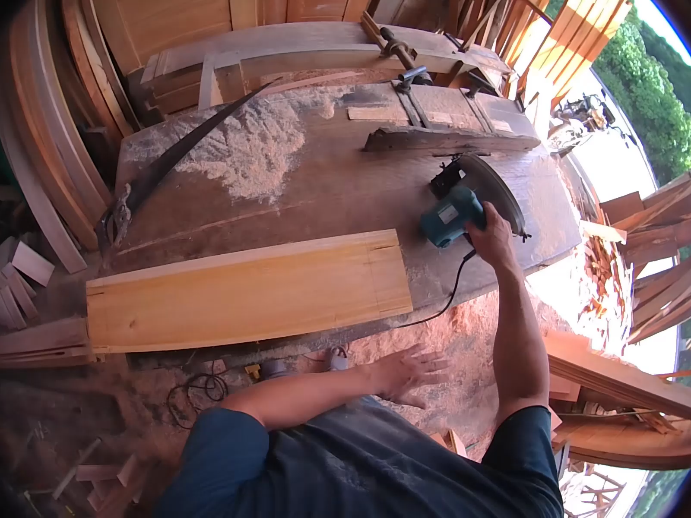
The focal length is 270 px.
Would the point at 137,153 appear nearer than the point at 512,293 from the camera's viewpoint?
No

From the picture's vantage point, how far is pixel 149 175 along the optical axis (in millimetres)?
544

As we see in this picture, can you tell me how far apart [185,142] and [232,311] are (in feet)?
1.59

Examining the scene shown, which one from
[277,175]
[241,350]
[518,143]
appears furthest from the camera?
[518,143]

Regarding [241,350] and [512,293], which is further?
[241,350]

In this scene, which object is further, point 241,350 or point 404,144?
point 404,144

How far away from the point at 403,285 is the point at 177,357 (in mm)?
519

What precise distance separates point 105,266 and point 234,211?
365 mm

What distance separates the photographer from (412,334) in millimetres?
1391

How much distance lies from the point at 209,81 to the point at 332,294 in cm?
86.4

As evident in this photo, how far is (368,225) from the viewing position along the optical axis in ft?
2.02

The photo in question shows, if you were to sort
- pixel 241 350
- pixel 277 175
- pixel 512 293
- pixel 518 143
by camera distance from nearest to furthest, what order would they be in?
pixel 512 293
pixel 241 350
pixel 277 175
pixel 518 143

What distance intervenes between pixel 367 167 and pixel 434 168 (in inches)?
7.71

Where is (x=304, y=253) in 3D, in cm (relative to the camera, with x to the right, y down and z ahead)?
(-7.9, -1.0, 50.7)

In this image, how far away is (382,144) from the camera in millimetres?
625

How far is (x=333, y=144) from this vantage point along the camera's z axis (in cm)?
63.7

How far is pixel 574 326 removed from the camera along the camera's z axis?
70.10 inches

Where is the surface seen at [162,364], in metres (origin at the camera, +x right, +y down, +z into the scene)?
(-0.418, 0.241, 0.468)

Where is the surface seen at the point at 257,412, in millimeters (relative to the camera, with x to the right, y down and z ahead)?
(-118, 206, 299)

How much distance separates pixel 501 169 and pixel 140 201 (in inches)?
42.45

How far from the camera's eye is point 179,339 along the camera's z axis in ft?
1.48

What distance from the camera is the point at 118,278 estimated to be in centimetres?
44.3

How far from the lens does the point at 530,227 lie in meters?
0.70
